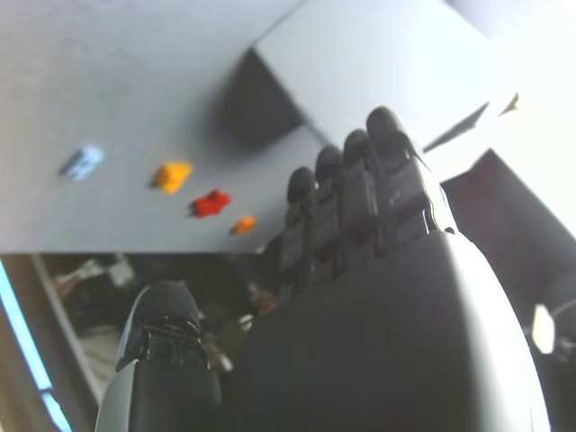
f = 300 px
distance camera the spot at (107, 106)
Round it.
Depth: 24 centimeters.

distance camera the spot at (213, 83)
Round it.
Depth: 28 centimeters.

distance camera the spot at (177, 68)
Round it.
Depth: 25 centimeters.

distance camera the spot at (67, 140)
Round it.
Depth: 25 centimeters.

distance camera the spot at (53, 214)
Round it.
Depth: 31 centimeters.

